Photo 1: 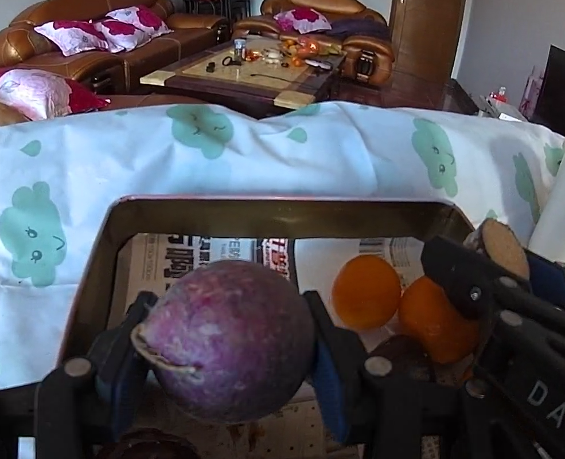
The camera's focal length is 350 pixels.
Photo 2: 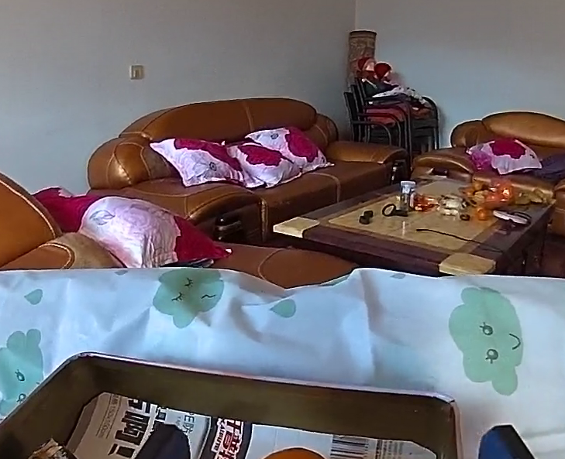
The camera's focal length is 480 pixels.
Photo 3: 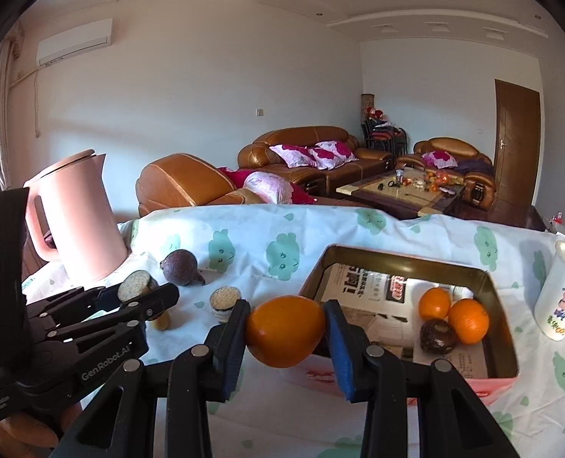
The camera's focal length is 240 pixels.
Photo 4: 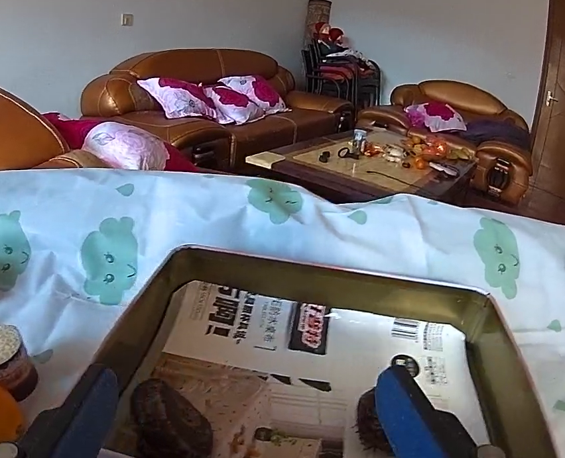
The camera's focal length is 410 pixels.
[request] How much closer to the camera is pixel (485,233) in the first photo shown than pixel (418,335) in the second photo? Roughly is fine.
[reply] 117 mm.
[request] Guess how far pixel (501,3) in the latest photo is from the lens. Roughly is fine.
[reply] About 3229 mm.
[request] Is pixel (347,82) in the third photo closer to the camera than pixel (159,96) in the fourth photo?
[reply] No.
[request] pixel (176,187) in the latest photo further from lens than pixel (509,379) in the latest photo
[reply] Yes.
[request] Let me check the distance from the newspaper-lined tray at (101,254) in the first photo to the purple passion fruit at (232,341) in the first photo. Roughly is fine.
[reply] About 95 mm.
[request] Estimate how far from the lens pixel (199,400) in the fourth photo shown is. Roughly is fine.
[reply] About 192 mm.
